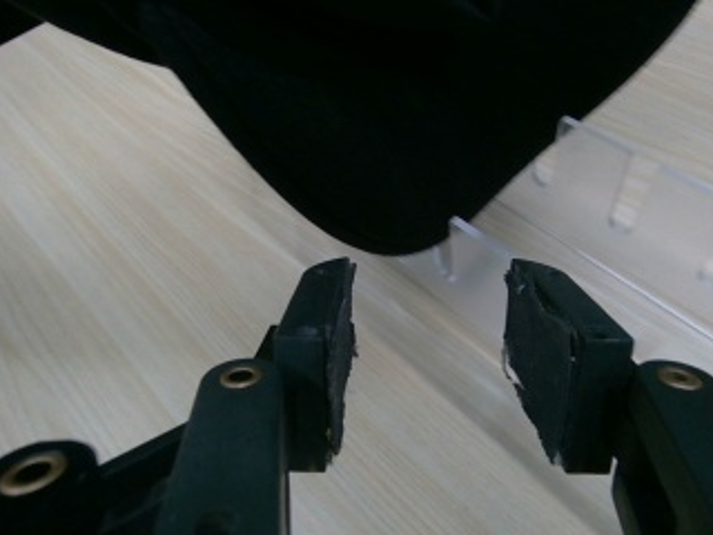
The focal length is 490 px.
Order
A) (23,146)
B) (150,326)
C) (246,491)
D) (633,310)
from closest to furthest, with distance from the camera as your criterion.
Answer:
(246,491) → (633,310) → (150,326) → (23,146)

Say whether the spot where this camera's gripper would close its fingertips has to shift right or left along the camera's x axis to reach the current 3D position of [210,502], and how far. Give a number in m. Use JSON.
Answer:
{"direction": "left", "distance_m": 0.031}

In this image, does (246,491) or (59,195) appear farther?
(59,195)

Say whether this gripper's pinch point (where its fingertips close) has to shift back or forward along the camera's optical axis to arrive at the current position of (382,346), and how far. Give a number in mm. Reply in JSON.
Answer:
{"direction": "forward", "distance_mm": 103}

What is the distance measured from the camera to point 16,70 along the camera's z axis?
1.195 feet

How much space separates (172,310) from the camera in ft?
0.779

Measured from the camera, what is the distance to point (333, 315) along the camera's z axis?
0.082 metres

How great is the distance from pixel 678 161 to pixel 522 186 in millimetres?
96

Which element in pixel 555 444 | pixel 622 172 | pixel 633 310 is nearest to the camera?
pixel 555 444

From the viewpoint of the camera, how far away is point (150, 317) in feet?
0.778

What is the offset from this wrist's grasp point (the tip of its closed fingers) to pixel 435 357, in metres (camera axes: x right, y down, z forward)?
(0.019, 0.031, 0.098)

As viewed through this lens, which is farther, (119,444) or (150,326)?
(150,326)

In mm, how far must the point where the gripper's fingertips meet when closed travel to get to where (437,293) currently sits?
114

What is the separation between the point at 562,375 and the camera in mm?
75

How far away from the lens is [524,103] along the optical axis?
16.3 centimetres

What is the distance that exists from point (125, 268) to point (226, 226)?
54 millimetres

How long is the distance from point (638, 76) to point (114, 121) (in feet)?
1.078

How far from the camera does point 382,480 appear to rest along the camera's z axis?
188 millimetres

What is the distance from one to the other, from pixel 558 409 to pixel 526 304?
2.0cm

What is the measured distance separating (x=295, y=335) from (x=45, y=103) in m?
0.353

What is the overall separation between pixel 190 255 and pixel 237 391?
198 millimetres

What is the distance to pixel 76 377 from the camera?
22.6 cm

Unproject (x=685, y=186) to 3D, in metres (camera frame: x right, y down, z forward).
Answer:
(0.114, -0.028, 0.160)

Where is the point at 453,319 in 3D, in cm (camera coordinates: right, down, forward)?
(4.4, 2.4, 21.7)

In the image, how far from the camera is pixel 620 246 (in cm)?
20.0

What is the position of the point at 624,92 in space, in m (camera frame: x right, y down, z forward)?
(0.159, -0.104, 0.277)

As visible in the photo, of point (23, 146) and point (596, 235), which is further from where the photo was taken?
point (23, 146)
